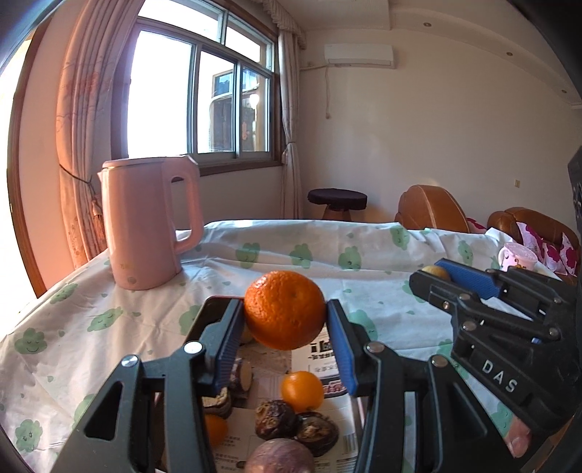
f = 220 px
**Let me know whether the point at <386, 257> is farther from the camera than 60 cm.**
no

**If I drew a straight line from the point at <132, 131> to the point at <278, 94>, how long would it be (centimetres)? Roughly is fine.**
168 cm

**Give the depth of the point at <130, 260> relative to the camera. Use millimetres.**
301 mm

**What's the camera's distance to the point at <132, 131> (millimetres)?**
862 mm

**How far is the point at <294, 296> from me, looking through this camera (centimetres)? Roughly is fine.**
11 cm

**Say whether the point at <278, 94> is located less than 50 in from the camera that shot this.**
no

